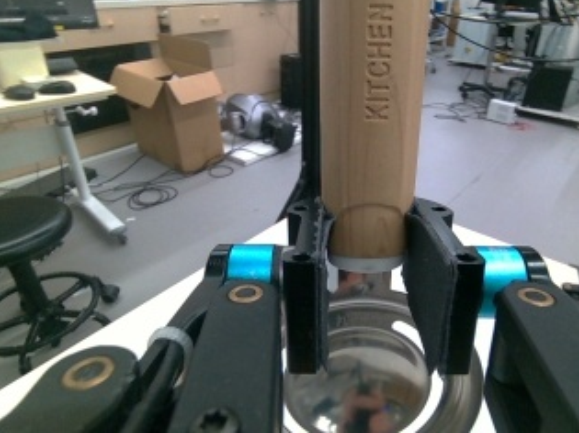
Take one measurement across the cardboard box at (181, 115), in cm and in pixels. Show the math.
Physical size: about 70.2 cm
Edge pixels: (157, 59), (203, 165)
Apparent size = sqrt((203 - 157)^2 + (165 - 59)^2) = 116 px
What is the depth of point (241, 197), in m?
2.054
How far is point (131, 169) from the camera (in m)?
2.303
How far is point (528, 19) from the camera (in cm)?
342.7
